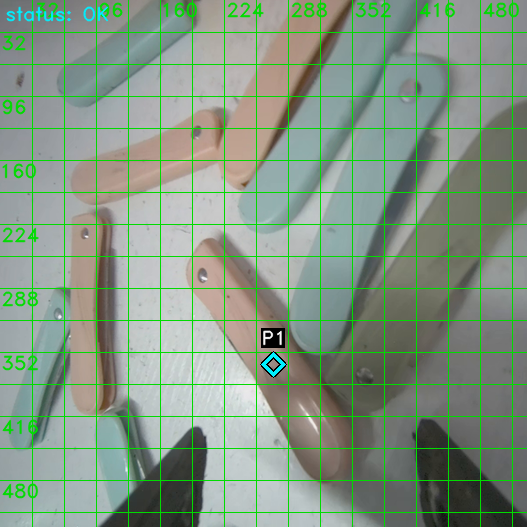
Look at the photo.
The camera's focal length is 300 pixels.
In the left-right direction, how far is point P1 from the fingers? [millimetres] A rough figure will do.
Left 7 millimetres
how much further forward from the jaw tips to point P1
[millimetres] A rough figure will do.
19 millimetres
